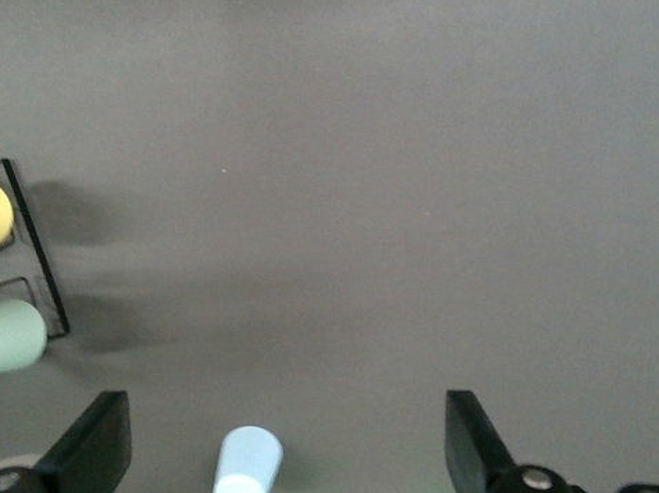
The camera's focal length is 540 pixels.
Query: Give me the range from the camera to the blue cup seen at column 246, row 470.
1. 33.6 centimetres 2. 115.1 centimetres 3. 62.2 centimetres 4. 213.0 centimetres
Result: 3. 62.2 centimetres
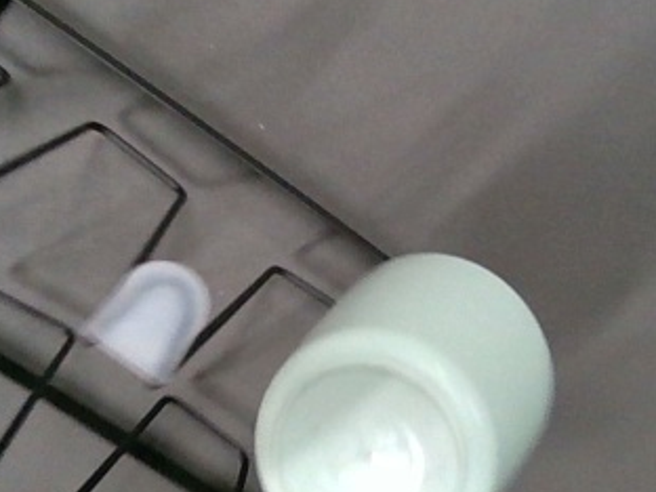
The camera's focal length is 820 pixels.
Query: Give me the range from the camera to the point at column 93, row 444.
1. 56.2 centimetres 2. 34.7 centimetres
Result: 2. 34.7 centimetres
